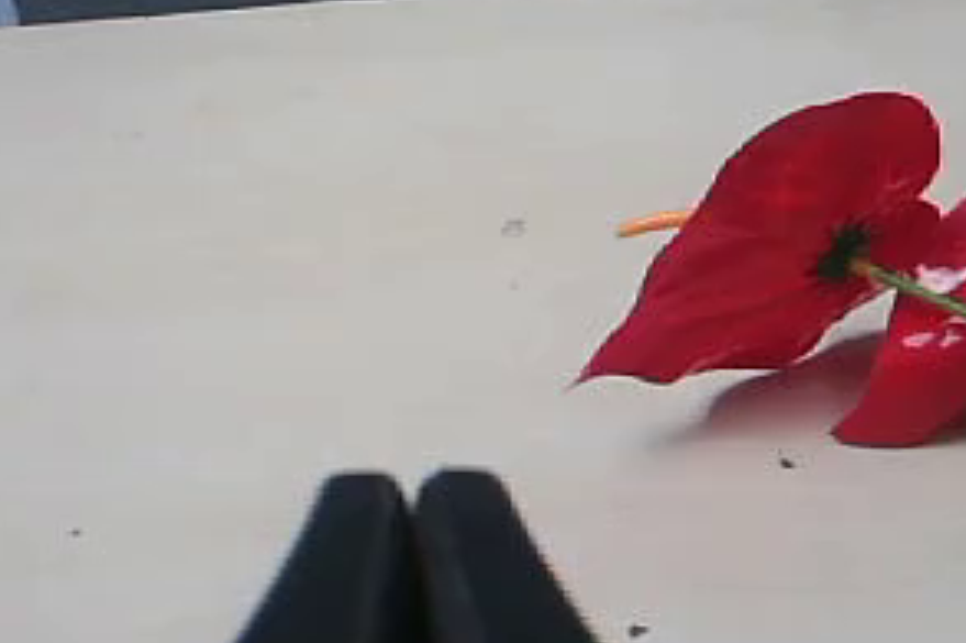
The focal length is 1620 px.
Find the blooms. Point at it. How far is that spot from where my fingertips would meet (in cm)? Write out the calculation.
Where the fingertips would meet: pixel (412, 597), depth ≈ 12.0 cm
Blooms: pixel (891, 255), depth ≈ 42.4 cm
Forward = object depth - fingertip depth = 42.4 - 12.0 = 30.4 cm
Right of the fingertips ≈ 12.9 cm
Down from the fingertips ≈ -0.8 cm
Straight-line distance = sqrt(forward^2 + right^2 + down^2) = sqrt(30.4^2 + 12.9^2 + (-0.8)^2) = 33.0 cm
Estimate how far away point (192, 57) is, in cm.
69.3
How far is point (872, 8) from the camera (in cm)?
66.1
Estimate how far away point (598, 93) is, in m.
0.618
